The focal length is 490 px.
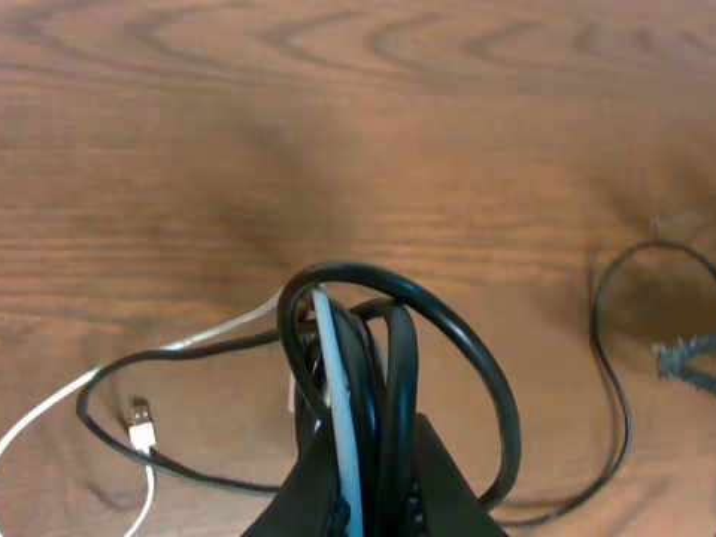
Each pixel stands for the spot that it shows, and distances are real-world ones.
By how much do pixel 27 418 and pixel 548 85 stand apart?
20.75 inches

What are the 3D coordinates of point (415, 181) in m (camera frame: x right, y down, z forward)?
(0.051, -0.076, 0.423)

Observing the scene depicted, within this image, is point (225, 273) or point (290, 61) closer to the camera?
point (225, 273)

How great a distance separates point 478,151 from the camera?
448 mm

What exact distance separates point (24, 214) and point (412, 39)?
0.364 m

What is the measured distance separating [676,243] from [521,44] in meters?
0.260

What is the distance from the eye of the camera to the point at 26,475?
0.300m

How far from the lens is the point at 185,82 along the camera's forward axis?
1.323 feet

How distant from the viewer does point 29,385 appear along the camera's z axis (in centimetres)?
31.4

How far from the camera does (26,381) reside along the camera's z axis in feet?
1.033

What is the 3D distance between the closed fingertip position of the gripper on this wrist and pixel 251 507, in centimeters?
26.7

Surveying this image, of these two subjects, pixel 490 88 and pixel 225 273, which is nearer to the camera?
pixel 225 273

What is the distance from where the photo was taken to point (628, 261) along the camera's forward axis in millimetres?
449

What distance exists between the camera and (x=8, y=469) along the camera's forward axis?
299 millimetres

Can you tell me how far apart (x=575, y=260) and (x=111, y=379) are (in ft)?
1.271

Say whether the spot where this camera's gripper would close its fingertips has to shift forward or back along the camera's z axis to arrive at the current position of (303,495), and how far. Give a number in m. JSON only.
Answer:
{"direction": "back", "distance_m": 0.031}

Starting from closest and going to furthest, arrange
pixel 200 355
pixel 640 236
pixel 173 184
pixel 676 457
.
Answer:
pixel 200 355 → pixel 173 184 → pixel 676 457 → pixel 640 236

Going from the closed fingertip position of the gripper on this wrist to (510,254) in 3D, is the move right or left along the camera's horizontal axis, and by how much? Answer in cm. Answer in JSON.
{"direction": "right", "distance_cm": 13.2}

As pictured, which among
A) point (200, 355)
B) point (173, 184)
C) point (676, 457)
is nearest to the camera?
point (200, 355)

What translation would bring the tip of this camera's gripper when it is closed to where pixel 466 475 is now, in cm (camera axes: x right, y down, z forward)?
(7.8, 12.0, 26.2)

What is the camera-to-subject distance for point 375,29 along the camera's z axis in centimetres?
46.5

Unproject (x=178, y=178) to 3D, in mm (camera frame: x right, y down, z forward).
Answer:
(-138, -69, 377)

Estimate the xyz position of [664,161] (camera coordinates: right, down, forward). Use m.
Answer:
(0.326, -0.114, 0.499)

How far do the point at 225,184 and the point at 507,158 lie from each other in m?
0.258

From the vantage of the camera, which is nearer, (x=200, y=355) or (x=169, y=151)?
(x=200, y=355)

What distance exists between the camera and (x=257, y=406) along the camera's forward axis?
34.0 cm

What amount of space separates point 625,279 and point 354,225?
0.856ft
